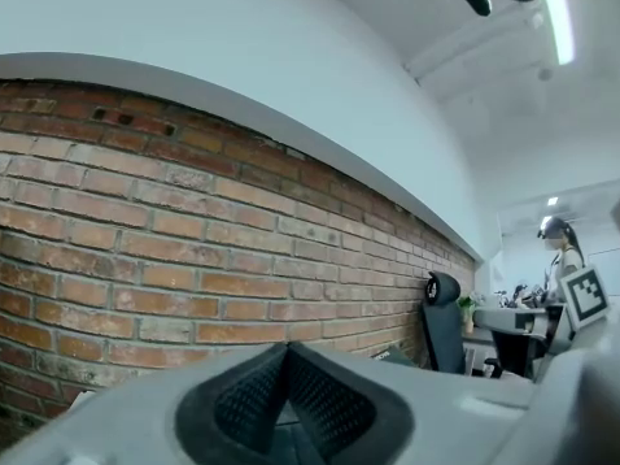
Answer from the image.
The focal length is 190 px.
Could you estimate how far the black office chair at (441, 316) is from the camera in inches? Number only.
32.5
